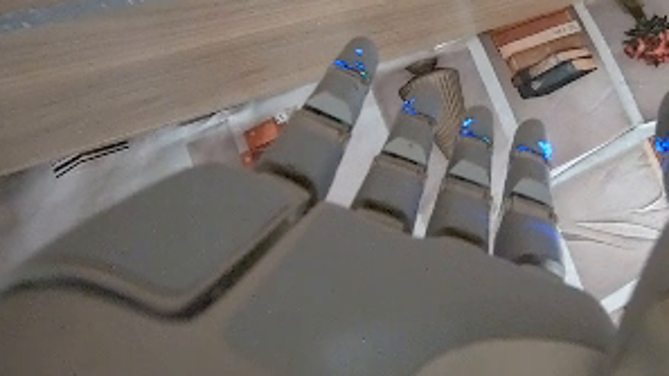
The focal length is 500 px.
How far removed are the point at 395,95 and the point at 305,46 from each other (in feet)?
0.507

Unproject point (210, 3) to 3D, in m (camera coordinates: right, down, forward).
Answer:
(-0.075, -0.112, 0.350)

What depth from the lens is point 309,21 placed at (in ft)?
1.363

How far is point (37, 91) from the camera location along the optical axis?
16.04 inches

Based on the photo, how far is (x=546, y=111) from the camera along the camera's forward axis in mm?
581

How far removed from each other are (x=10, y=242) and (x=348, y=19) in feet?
1.215

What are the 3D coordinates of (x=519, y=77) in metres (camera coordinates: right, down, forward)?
(0.228, -0.126, 0.585)

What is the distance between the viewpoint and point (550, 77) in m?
0.583

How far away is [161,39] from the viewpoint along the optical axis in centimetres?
38.0

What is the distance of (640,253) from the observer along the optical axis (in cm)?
55.9

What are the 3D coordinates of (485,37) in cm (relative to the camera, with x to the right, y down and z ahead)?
(18.7, -17.6, 59.6)

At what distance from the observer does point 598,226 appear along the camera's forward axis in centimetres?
56.4

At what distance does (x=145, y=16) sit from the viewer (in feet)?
1.128

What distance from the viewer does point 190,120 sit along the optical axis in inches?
22.48

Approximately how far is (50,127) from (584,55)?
0.558m
